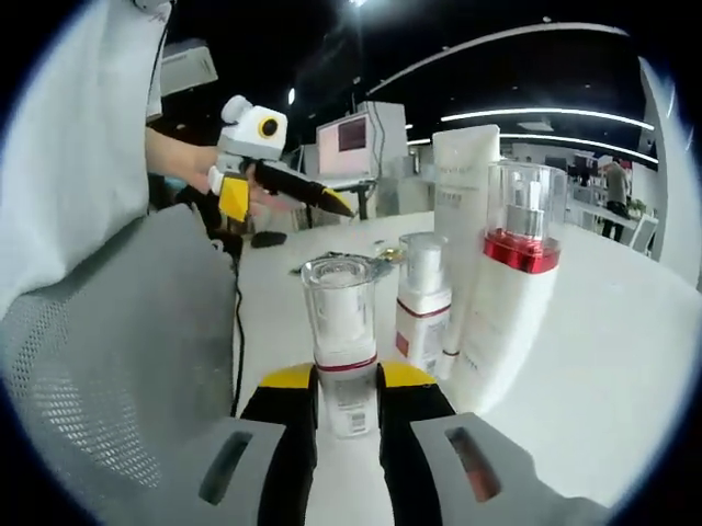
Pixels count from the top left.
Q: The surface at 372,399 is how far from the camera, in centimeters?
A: 10.0 centimeters, roughly.
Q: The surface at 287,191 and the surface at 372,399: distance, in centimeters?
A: Looks like 24.7 centimeters.
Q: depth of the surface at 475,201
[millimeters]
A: Maybe 113 millimeters.
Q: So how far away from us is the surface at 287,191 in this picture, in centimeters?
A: Looks like 27.1 centimeters.
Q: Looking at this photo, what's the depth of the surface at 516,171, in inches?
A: 3.2 inches.
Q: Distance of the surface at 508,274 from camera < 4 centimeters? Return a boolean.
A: False
